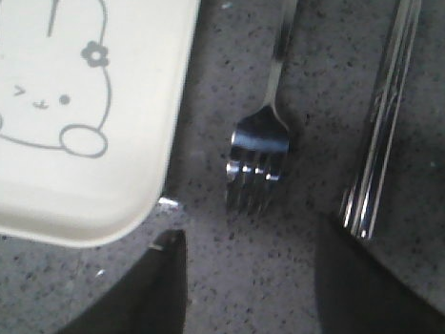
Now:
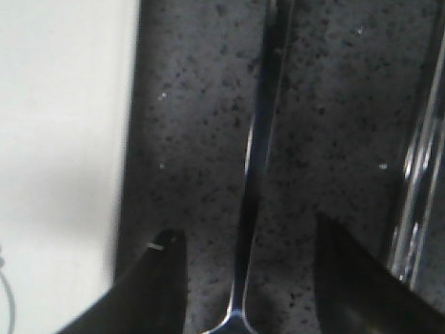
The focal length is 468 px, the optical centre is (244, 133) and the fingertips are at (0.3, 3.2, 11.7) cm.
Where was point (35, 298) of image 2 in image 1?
[126, 92]
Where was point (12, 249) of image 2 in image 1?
[115, 54]
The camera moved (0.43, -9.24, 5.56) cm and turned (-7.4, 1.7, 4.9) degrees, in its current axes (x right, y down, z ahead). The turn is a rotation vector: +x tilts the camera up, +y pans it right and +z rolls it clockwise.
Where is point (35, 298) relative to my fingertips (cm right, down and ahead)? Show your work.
Same point in image 1: (126, 92)
Lens distortion: small
Without the rotation = (126, 92) rotated by (7.4, -1.7, -4.9) degrees = (103, 41)
Disparity in y = 41 − 298 = -257 px
Pixels from centre = 41 − 133 = -92 px
Depth = (focal length × move down − pixels from centre × move ahead) / disparity = (468 × (-9.24) − (-92) × 5.56) / (-257) = (-4324.32 − (-511.52)) / (-257) = -3812.8 / (-257) = 14.8 cm
Right of the camera ≈ -6.5 cm
Down from the camera ≈ 5.1 cm
From the fingertips = (right, down, depth) − fingertips = (-6.5, 5.1, 14.8) − (0.3, 3.2, 11.7) = (-6.8, 1.9, 3.1) cm
Between the fingers? no
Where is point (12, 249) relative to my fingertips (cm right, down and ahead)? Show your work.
Same point in image 1: (115, 54)
Lens distortion: small
Without the rotation = (115, 54) rotated by (7.4, -1.7, -4.9) degrees = (87, 2)
Disparity in y = 2 − 249 = -247 px
Pixels from centre = 2 − 133 = -131 px
Depth = (focal length × move down − pixels from centre × move ahead) / disparity = (468 × (-9.24) − (-131) × 5.56) / (-247) = (-4324.32 − (-728.36)) / (-247) = -3595.96 / (-247) = 14.6 cm
Right of the camera = (x − centre x) × depth / focal length = (12 − 244) × 14.6 / 468 = -7.2 cm
Down from the camera = (y − centre y) × depth / focal length = (249 − 133) × 14.6 / 468 = 3.6 cm
From the fingertips = (right, down, depth) − fingertips = (-7.2, 3.6, 14.6) − (0.3, 3.2, 11.7) = (-7.5, 0.4, 2.9) cm
Between the fingers? no
